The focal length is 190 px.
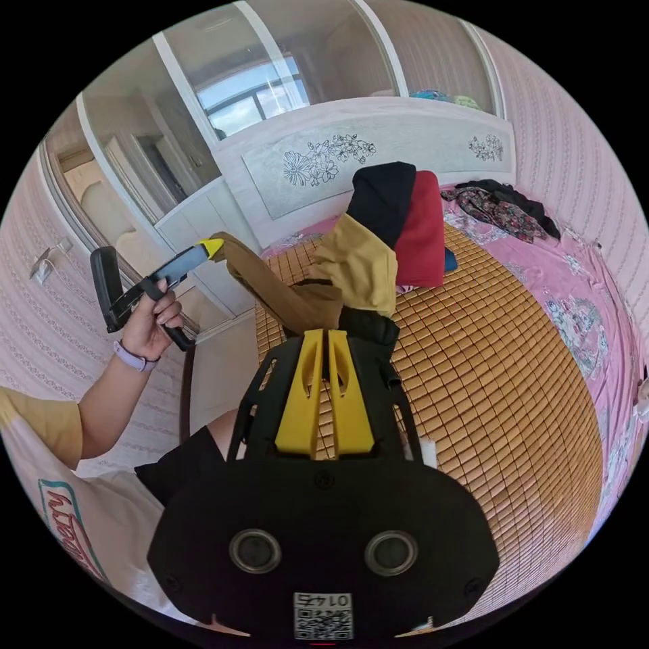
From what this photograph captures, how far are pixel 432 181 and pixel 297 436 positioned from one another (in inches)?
23.85

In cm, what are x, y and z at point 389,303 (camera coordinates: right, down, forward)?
(15.2, -6.4, 44.3)

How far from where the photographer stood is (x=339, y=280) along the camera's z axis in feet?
1.592

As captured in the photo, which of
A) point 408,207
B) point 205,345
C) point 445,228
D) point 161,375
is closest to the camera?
point 408,207

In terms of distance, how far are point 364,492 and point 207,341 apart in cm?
170.9

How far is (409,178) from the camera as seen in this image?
36.7 centimetres

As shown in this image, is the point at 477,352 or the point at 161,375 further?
the point at 161,375

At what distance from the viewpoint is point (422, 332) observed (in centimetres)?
42.4

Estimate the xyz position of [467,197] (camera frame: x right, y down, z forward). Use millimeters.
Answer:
(703, -659, 648)

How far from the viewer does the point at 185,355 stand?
4.269 ft

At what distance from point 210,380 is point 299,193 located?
1295 mm

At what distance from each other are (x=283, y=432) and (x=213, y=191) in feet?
3.515

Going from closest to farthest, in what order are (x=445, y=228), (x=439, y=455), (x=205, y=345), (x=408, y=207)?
(x=439, y=455) < (x=408, y=207) < (x=445, y=228) < (x=205, y=345)

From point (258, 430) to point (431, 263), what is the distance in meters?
0.493

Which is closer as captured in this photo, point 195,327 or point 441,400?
point 441,400

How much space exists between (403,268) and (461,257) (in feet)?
0.969

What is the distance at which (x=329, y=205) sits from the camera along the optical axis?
2.581 feet

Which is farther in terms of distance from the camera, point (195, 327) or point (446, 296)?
point (195, 327)

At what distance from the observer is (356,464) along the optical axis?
0.048 metres

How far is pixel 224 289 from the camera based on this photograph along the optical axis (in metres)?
1.148

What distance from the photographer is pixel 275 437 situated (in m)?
0.061

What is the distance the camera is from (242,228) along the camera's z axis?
857mm

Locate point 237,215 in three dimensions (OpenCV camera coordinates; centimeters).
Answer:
(-45.1, -57.8, 80.1)
